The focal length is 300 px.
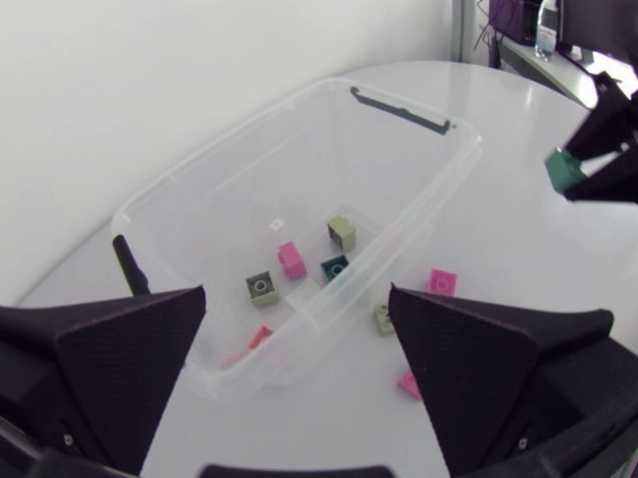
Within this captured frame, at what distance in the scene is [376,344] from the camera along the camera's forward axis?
303 mm

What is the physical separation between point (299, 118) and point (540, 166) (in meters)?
0.439

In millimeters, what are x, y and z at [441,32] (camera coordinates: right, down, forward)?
(548, -862, 987)

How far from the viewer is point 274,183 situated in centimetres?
32.3

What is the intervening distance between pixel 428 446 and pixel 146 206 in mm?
347

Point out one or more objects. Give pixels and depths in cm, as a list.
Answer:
- container (415, 138): 28.5 cm

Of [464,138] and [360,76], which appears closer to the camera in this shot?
[464,138]

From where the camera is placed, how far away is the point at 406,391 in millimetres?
264

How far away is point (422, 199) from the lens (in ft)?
0.601

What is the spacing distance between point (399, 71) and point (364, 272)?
0.718 meters

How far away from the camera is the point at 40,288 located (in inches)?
15.34

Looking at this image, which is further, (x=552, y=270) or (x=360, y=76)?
(x=360, y=76)

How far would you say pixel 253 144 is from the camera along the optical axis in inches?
11.01

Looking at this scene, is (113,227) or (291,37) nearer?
(113,227)

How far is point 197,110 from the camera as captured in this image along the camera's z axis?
0.504 m

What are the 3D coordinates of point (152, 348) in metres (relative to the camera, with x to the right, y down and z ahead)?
(-0.043, 0.030, 0.067)

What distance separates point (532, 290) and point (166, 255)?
1.375ft

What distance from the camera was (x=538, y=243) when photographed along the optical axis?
1.118ft
